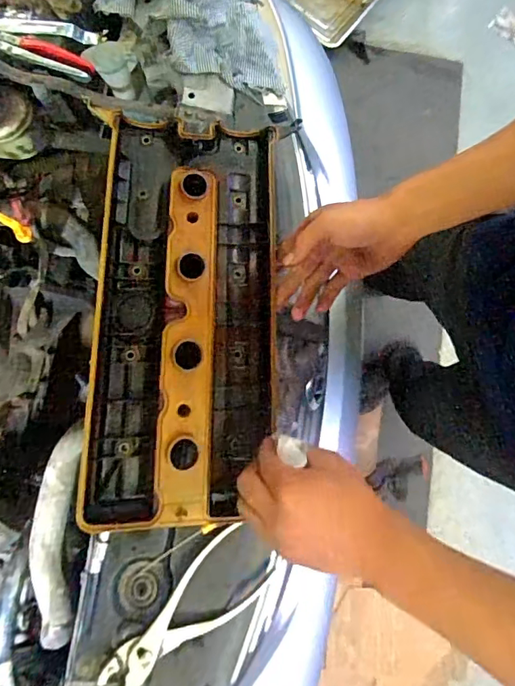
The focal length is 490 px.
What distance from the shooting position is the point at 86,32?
2.035 ft

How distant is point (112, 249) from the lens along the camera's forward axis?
1.810ft

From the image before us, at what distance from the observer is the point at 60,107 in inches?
24.99

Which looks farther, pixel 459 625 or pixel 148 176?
pixel 148 176

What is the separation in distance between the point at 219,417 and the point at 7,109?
1.576ft

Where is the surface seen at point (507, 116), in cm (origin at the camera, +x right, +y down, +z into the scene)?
(84.7, -76.9, 152.4)

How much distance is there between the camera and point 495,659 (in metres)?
0.40

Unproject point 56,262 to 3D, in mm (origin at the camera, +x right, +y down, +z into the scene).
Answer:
(-366, -155, 885)

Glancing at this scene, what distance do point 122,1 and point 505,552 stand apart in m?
1.54

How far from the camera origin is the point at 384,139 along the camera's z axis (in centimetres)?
146.0

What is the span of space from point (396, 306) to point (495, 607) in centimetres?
83.2

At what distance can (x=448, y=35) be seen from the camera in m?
1.60

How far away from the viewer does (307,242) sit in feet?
1.59

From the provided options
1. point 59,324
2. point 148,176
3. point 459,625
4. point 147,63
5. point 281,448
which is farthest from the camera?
point 59,324

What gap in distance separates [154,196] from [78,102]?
0.22 m

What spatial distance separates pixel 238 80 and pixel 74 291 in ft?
1.72

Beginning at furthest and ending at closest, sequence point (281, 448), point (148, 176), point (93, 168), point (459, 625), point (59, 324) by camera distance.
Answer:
point (59, 324) → point (93, 168) → point (148, 176) → point (281, 448) → point (459, 625)

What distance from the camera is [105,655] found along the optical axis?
592 mm

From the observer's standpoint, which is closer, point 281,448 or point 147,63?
point 281,448

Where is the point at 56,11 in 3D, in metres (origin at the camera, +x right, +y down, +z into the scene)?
(-0.293, -0.475, 0.612)

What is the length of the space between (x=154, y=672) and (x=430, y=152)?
146.6cm

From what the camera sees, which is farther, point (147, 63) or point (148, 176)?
point (147, 63)

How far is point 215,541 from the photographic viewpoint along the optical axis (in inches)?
24.56
